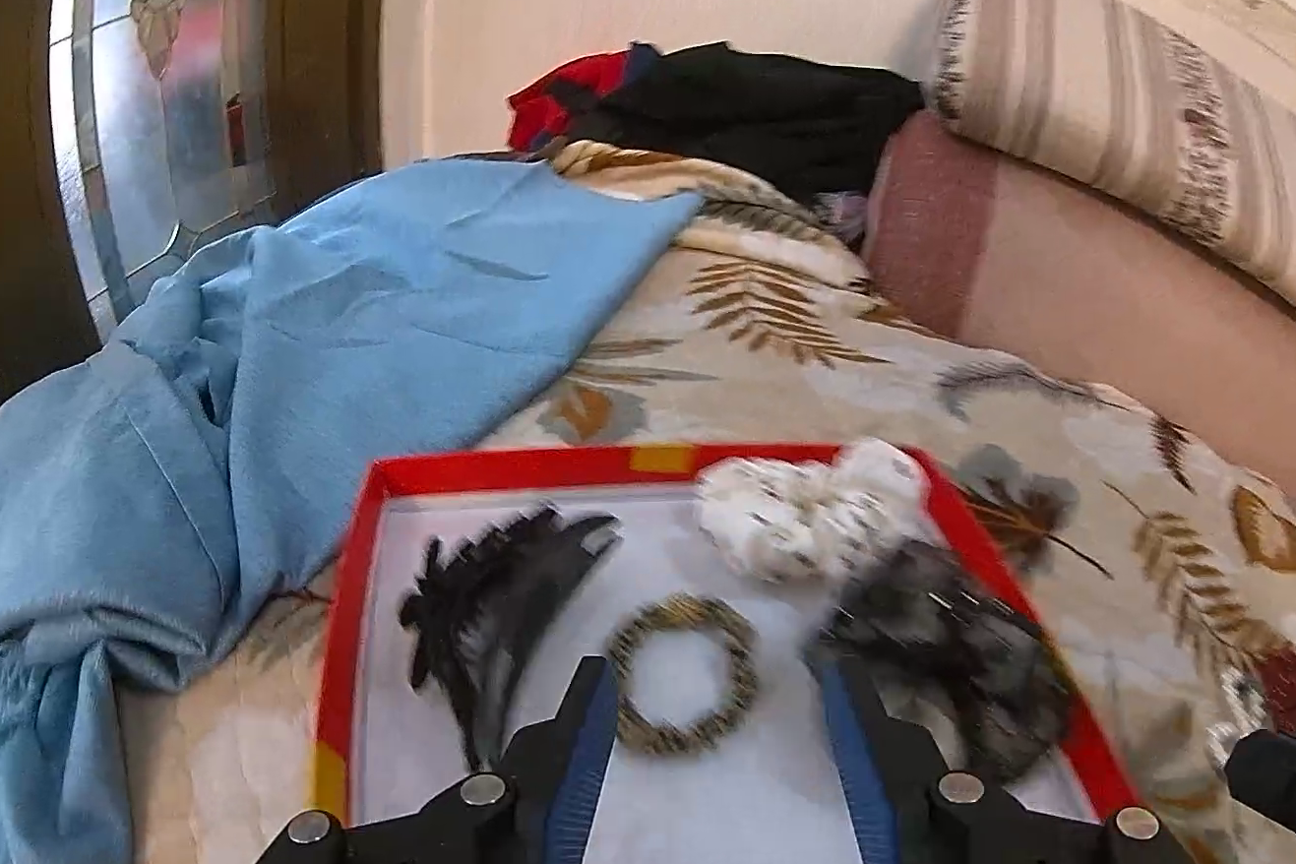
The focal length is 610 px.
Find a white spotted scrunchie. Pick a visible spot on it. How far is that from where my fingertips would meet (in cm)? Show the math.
Where the fingertips would meet: pixel (723, 674), depth ≈ 13.1 cm
White spotted scrunchie: pixel (779, 521), depth ≈ 22.9 cm
Forward = object depth - fingertip depth = 22.9 - 13.1 = 9.8 cm
Right of the fingertips ≈ 2.1 cm
Down from the fingertips ≈ -3.3 cm
Total distance = sqrt(forward^2 + right^2 + down^2) = sqrt(9.8^2 + 2.1^2 + (-3.3)^2) = 10.6 cm
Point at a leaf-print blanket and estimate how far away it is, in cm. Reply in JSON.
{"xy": [1168, 565], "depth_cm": 31.3}
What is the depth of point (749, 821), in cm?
17.4
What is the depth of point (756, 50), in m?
0.63
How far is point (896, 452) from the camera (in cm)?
24.3
